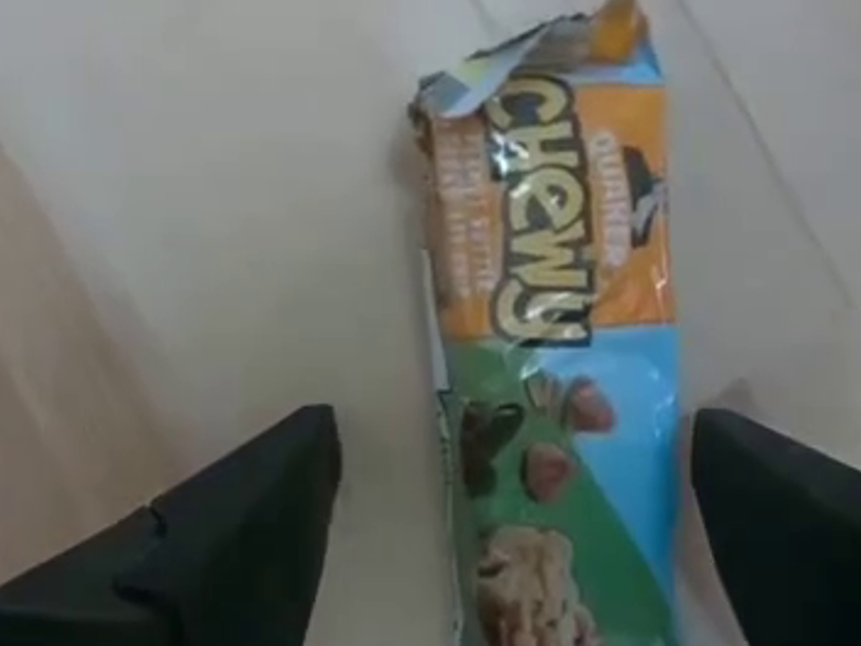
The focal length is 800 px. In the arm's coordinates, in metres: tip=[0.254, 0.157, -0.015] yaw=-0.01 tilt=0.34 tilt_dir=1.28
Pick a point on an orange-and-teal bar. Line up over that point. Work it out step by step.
Orange-and-teal bar: at (546, 324)
Spot straight below the gripper: (513, 439)
Error right in the image ≈ 0.002 m
Error up in the image ≈ 0.017 m
Image right, in the arm's axes = (cos(yaw), sin(yaw)) = (cos(-0.01), sin(-0.01)) = (1.000, -0.010)
Image up, in the arm's axes = (-sin(yaw), cos(yaw)) = (0.010, 1.000)
Move = error right * image right + error up * image up = 0.002 * (1.000, -0.010) + 0.017 * (0.010, 1.000) = (0.002, 0.017) m
Goal = tip + move = (0.254, 0.157) + (0.002, 0.017) = (0.256, 0.174) m
Distance to move = sqrt(0.002^2 + 0.017^2) = 0.017 m
Lined up before the move (within 0.02 m)? 0.017 < 0.02, so yes
